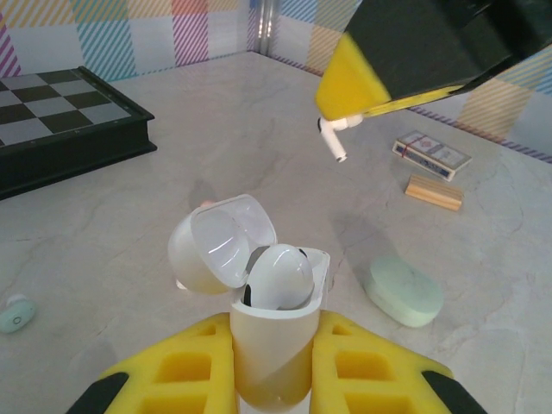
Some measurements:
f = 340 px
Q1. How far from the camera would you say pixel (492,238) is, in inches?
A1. 14 inches

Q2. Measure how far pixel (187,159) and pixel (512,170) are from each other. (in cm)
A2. 46 centimetres

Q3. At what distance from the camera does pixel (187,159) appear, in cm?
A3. 39 centimetres

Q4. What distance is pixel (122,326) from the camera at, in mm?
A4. 228 millimetres

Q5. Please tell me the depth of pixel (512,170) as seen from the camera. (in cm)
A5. 48 centimetres

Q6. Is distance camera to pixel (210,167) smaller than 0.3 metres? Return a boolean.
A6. False

